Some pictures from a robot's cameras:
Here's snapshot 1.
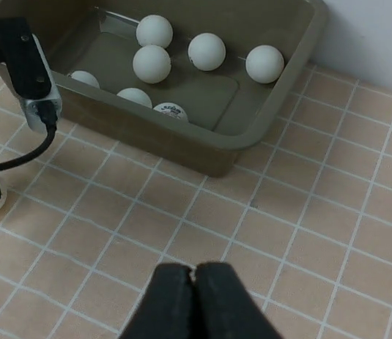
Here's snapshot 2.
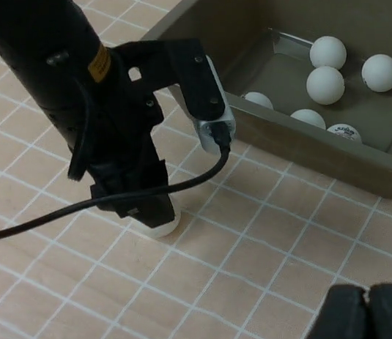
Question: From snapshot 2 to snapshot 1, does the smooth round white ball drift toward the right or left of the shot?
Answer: left

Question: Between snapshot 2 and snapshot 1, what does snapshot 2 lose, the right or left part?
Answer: right

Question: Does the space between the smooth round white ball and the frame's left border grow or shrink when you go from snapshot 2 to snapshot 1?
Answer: shrink

